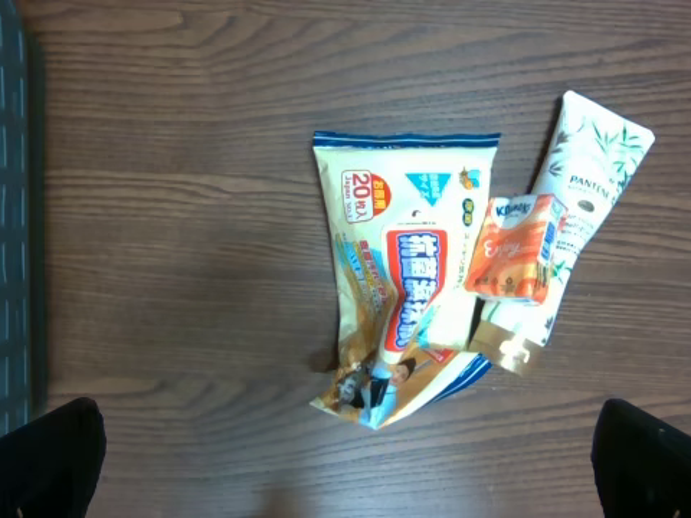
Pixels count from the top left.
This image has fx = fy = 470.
The orange packet doesn't move. Which direction in the frame, up or down, does the snack pouch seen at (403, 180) have to travel to reach it? Answer: down
Seen in the photo, is the white Pantene tube positioned left or right of the snack pouch? Answer: right
If the robot picked up the white Pantene tube and carried it over to the orange packet, would it move up or down in the image? Answer: down
Can you confirm whether the orange packet is wider than 0.025 m? Write 1 for yes and 0 for no. Answer: 1
which way must the orange packet travel sideways to end up centred in the photo? Answer: left
